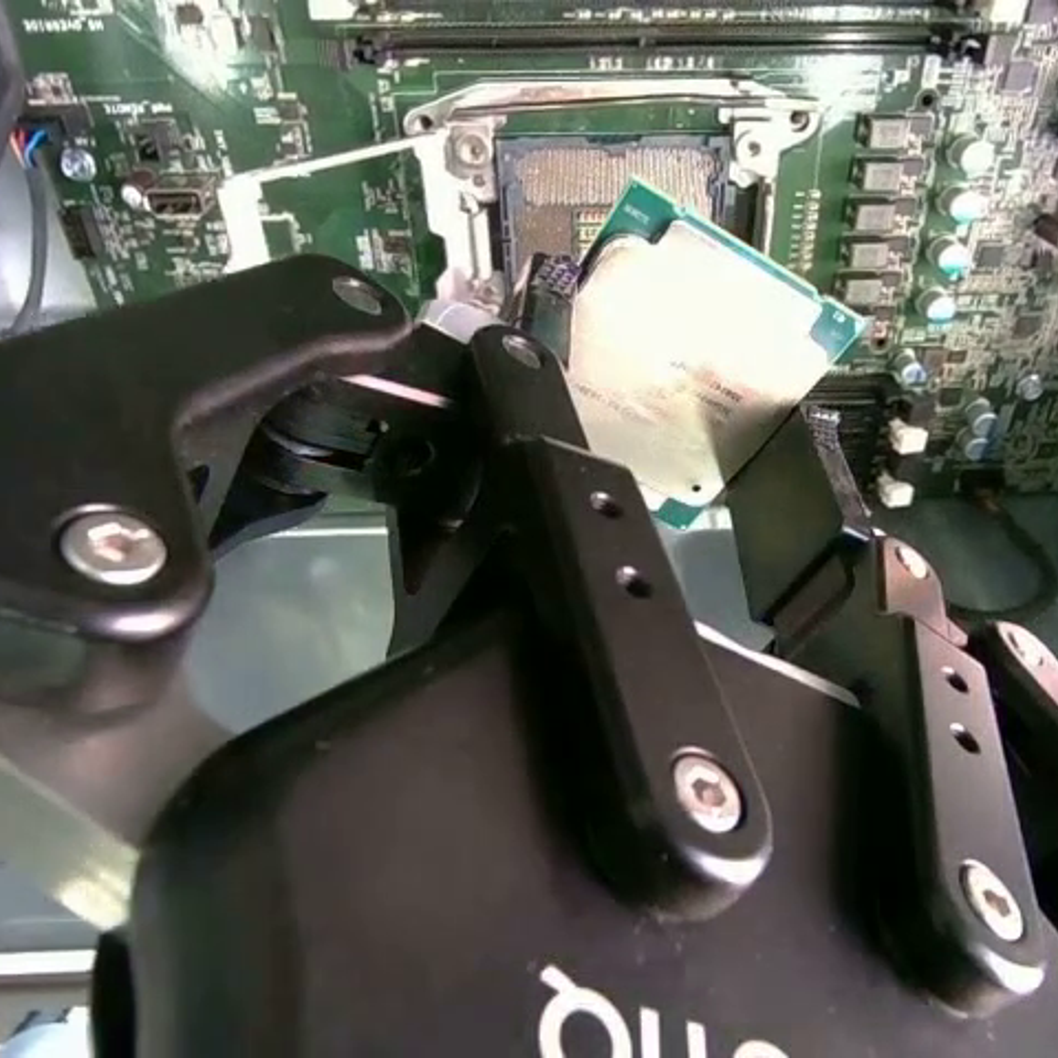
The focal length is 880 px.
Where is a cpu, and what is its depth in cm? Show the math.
Position in the image: (691, 351)
Edges: (573, 291), (777, 422)
Size in pixels = √((777 − 573)² + (422 − 291)²) = 242 px
Real size ≈ 4.4 cm
Distance from the camera = focal length × real size / size in pixels = 880 × 4.4 / 242 = 16.0 cm
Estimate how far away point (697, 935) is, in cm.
6.4
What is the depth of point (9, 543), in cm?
5.9
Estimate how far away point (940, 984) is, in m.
0.069
